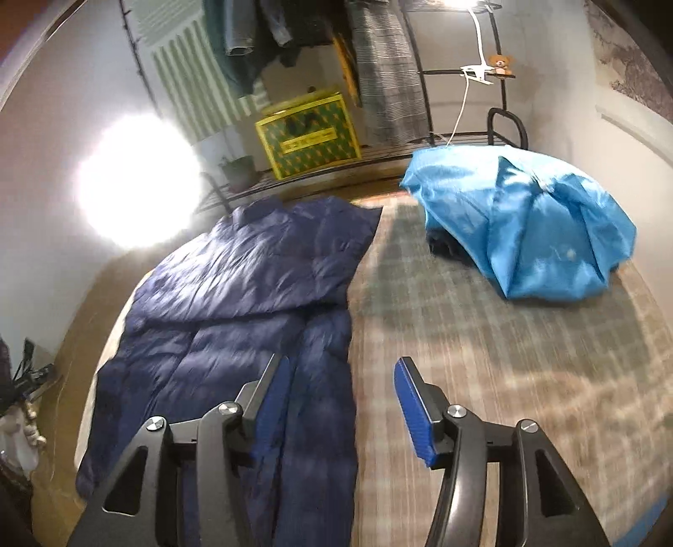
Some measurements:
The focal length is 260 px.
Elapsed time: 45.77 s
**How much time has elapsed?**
45.77 s

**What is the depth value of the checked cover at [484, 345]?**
Approximately 23.8 centimetres

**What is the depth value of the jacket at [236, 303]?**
Approximately 35.4 centimetres

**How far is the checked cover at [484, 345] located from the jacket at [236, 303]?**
Approximately 32.6 centimetres

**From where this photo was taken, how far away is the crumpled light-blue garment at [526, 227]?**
Approximately 23.3 centimetres

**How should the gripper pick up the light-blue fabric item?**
Pinch a loose fold gently and lift slowly.

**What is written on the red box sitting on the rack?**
The box is yellow and green, not red.

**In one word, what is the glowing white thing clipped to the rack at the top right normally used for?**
Lighting

